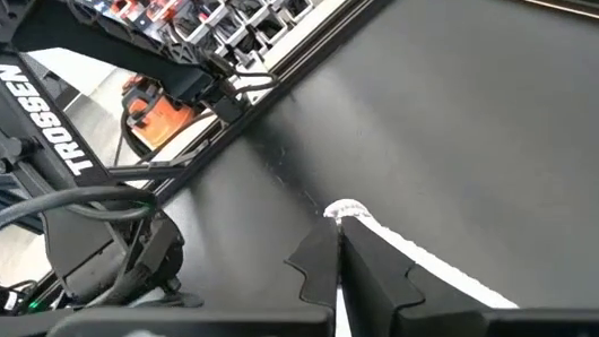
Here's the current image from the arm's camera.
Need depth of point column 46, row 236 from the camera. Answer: About 24.9 cm.
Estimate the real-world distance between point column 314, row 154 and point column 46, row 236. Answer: About 29.5 cm.
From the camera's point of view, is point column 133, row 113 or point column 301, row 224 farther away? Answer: Point column 133, row 113.
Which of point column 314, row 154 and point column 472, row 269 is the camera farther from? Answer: Point column 314, row 154.
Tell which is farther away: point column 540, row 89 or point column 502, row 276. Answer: Point column 540, row 89.
